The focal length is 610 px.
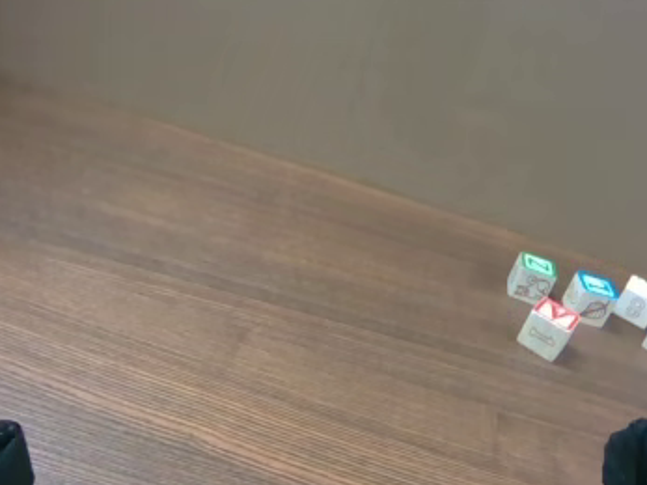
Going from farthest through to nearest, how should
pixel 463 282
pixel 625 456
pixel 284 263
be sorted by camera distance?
pixel 463 282, pixel 284 263, pixel 625 456

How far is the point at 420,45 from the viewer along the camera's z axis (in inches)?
22.03

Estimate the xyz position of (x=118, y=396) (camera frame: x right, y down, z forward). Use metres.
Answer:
(-0.106, 0.079, 0.313)

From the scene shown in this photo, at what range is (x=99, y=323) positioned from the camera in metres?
0.356

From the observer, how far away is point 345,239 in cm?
51.6

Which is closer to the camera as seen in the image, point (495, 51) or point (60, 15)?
point (495, 51)

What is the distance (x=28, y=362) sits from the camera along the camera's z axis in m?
0.318

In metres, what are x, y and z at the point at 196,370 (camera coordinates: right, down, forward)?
(-0.071, 0.072, 0.343)

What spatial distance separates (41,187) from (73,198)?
2.7cm

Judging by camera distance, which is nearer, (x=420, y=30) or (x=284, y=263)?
(x=284, y=263)

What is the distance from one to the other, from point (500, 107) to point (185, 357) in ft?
1.259

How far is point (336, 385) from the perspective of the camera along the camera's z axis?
1.183ft

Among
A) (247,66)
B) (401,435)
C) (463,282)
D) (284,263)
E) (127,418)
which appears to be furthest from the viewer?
(247,66)

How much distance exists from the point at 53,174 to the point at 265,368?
26.2 centimetres

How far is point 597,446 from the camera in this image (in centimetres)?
37.0

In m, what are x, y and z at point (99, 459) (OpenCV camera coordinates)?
(-0.103, 0.100, 0.279)

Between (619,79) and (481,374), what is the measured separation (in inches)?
12.39

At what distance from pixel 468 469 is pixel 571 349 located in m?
0.173

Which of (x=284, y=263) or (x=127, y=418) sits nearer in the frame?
(x=127, y=418)

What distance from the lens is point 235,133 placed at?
636 mm

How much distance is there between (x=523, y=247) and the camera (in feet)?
1.949

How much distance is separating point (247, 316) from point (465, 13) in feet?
1.118

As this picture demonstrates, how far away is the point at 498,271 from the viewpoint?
1.752 feet
